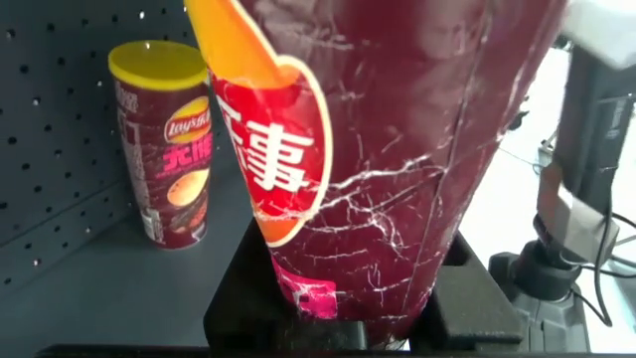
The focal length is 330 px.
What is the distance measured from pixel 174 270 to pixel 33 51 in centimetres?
22.5

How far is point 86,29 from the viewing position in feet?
0.835

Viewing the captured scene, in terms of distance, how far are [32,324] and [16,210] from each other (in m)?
0.099

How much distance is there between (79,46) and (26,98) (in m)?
0.057

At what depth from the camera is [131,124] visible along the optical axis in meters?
0.254

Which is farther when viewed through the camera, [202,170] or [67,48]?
[202,170]

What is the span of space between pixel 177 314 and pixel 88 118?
0.197 metres

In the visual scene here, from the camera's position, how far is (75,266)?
319 millimetres

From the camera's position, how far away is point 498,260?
2.001 feet

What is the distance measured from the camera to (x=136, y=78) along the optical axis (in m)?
0.232

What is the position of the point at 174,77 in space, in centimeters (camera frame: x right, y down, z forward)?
(-11.0, -8.1, 24.4)

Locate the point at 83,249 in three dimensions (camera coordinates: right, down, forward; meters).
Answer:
(-0.245, 0.067, 0.334)

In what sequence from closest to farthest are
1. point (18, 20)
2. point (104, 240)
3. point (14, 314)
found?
point (18, 20) → point (14, 314) → point (104, 240)

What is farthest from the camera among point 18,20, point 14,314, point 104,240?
point 104,240

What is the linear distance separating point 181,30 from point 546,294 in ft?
2.125

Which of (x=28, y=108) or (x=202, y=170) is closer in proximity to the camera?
(x=28, y=108)

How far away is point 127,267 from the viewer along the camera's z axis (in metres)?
0.333

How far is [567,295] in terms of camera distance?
54.0cm

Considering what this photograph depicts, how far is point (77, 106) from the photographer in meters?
0.273

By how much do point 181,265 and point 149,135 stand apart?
15.5 cm

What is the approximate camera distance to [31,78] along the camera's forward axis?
0.235m

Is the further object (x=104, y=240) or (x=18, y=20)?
(x=104, y=240)

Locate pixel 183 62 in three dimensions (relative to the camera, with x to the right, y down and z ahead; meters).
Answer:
(-0.110, -0.099, 0.261)
